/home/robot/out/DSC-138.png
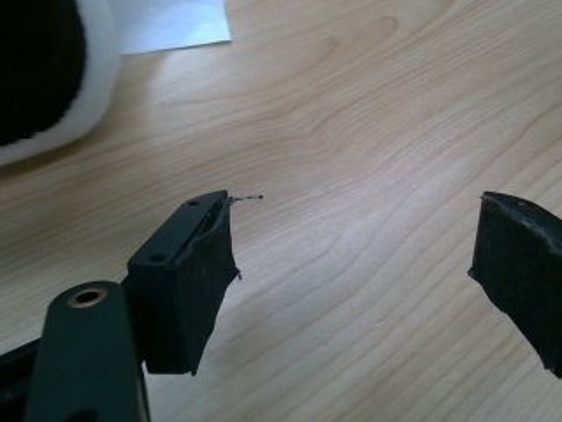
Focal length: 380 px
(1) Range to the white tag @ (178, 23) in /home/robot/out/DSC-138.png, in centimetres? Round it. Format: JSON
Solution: {"result_cm": 21}
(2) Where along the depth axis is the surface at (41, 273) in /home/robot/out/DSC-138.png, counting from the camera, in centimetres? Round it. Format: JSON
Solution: {"result_cm": 14}
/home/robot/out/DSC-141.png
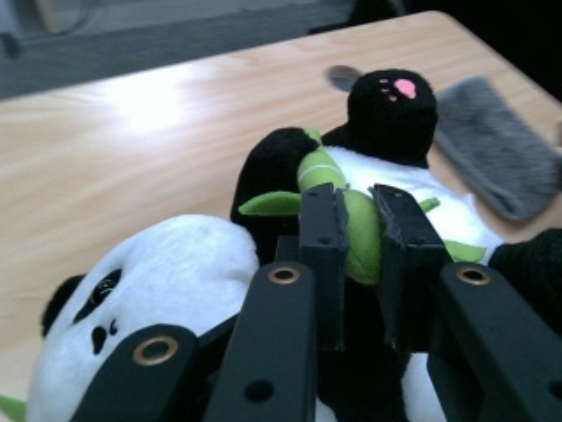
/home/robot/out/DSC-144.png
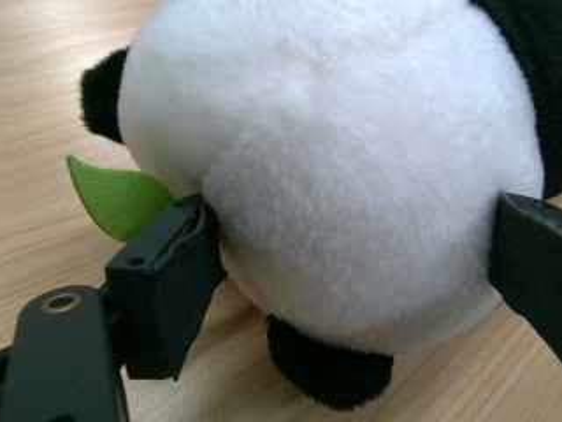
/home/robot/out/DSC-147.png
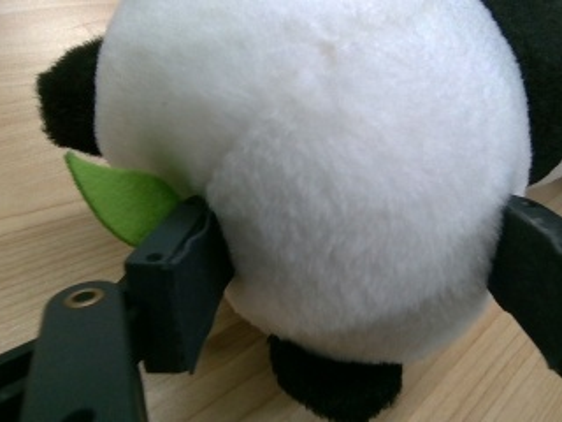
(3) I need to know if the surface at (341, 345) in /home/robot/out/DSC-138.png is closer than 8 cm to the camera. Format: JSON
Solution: {"result": false}
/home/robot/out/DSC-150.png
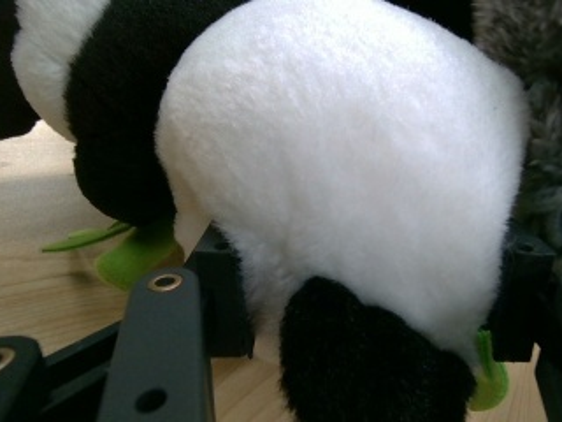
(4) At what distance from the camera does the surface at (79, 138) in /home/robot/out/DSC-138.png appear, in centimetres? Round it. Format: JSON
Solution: {"result_cm": 17}
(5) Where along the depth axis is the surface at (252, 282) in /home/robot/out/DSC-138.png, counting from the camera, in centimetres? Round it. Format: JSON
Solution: {"result_cm": 14}
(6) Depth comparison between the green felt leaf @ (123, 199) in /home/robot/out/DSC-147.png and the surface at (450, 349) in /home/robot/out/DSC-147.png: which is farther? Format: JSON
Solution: {"result": "surface at (450, 349) in /home/robot/out/DSC-147.png"}
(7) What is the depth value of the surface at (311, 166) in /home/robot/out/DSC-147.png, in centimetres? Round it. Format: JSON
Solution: {"result_cm": 7}
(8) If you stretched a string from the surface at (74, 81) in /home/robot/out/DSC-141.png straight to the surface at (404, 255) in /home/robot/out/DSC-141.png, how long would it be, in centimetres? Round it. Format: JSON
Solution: {"result_cm": 144}
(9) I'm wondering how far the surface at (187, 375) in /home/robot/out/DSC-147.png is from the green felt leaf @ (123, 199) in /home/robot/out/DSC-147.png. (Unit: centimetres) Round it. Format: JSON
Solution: {"result_cm": 7}
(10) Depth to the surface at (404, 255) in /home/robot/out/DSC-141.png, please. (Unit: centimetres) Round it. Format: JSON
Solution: {"result_cm": 8}
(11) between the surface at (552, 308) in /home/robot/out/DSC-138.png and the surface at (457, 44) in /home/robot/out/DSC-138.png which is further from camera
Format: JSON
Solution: {"result": "surface at (457, 44) in /home/robot/out/DSC-138.png"}
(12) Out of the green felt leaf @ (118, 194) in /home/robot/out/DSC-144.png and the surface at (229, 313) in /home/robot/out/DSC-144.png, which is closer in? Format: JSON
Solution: {"result": "green felt leaf @ (118, 194) in /home/robot/out/DSC-144.png"}
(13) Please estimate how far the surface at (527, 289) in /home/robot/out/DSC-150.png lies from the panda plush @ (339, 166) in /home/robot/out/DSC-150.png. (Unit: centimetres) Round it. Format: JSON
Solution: {"result_cm": 5}
